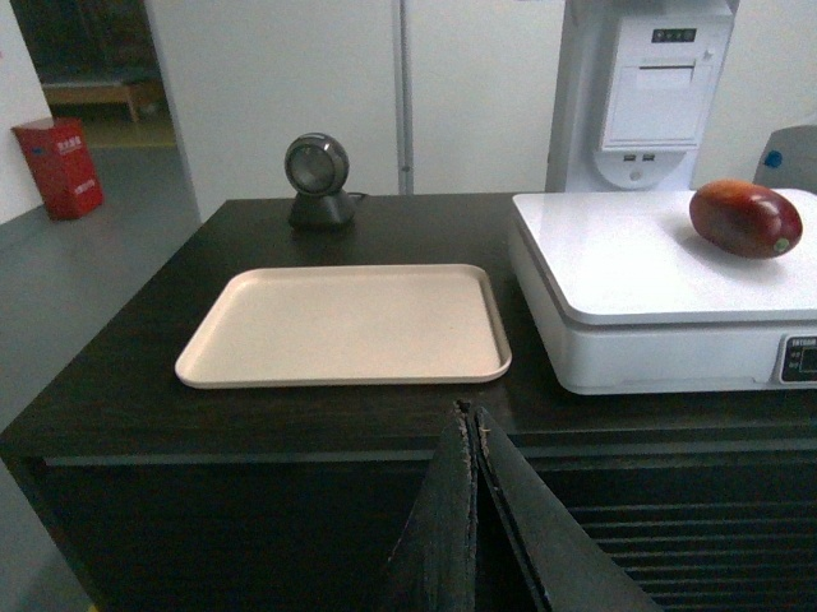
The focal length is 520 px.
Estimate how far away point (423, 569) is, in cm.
6.3
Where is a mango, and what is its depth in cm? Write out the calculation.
Pixel: (747, 217)
Edge pixels: (736, 255), (754, 185)
Apparent size = √((754 − 736)² + (255 − 185)²) = 72 px
True size ≈ 6.1 cm
Distance from the camera = focal length × true size / apparent size = 520 × 6.1 / 72 = 44.1 cm
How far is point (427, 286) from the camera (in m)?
0.595
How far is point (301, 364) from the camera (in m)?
0.474
